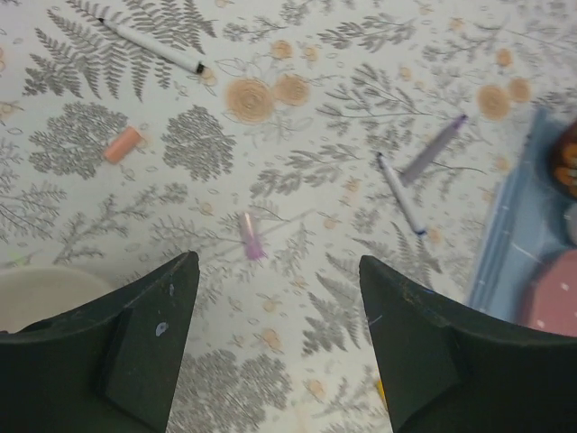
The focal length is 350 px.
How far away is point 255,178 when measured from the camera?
301 mm

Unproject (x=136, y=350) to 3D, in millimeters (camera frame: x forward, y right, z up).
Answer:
(88, -36, -33)

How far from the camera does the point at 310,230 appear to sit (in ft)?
1.017

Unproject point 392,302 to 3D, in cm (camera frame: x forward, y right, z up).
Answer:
(10.5, 3.3, -2.5)

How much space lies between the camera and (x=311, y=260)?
0.308 m

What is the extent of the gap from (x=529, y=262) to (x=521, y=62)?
22.0 centimetres

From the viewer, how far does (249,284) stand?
0.960 feet

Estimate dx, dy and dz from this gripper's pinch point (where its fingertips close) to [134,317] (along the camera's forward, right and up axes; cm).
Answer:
(-6.3, -3.5, -0.6)

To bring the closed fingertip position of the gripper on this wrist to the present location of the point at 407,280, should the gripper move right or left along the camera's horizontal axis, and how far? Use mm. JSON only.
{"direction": "right", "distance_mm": 41}

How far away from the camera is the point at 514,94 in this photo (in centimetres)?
38.1

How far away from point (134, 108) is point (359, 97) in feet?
0.655

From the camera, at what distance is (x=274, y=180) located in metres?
0.306

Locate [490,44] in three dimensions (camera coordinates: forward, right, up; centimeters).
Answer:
(37.9, 22.7, 19.0)

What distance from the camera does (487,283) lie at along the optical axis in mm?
339

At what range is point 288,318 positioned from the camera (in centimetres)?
29.9

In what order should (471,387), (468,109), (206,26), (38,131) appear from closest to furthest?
(471,387) < (38,131) < (206,26) < (468,109)

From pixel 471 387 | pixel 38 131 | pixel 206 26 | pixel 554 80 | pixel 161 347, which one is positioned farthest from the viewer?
pixel 554 80

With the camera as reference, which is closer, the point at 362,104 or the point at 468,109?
the point at 362,104

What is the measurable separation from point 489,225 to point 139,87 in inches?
13.94

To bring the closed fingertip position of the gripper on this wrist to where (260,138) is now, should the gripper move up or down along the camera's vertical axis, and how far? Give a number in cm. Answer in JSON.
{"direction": "up", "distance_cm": 8.8}

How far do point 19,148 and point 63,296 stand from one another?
0.409ft

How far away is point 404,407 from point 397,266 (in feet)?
0.803

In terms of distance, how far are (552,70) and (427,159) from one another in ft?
0.677

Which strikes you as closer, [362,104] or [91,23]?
[91,23]

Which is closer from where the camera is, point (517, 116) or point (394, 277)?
point (394, 277)

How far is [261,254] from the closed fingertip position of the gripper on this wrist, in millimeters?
149

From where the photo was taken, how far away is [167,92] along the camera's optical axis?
289mm
